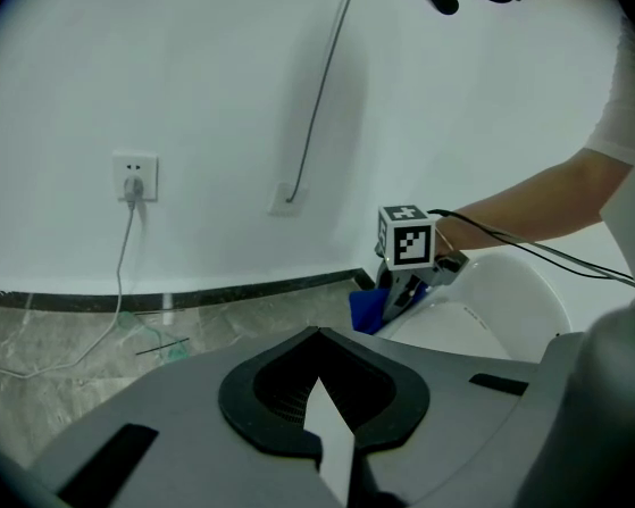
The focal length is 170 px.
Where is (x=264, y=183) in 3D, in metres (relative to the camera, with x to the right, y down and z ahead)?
(-0.123, -0.162, 0.365)

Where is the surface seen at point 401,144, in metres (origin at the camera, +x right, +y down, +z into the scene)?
(0.290, -0.370, 0.488)

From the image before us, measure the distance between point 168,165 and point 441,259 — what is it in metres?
0.507

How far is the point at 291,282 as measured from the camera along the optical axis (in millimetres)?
690

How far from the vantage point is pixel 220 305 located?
0.542 metres

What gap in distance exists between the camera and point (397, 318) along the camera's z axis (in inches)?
11.27

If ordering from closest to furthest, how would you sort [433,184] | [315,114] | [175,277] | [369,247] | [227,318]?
1. [315,114]
2. [175,277]
3. [227,318]
4. [433,184]
5. [369,247]

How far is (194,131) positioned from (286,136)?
0.183m

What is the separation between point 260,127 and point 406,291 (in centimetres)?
39.8

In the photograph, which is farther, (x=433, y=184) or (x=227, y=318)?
(x=433, y=184)

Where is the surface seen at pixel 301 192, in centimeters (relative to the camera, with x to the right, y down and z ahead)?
(-4.2, -16.3, 43.5)

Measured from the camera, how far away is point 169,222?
0.300m

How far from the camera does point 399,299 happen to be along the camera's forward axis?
0.262 metres

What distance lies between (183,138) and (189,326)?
51.1 centimetres

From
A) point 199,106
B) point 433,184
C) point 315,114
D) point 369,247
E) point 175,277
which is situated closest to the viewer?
point 199,106

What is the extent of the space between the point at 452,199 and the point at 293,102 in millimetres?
721

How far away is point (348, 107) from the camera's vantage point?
12.62 inches

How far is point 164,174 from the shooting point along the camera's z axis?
0.777 feet

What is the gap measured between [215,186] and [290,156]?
17.8cm

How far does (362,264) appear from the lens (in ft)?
3.164

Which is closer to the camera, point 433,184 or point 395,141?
point 395,141

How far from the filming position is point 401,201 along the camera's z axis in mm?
745

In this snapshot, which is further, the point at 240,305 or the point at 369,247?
the point at 369,247
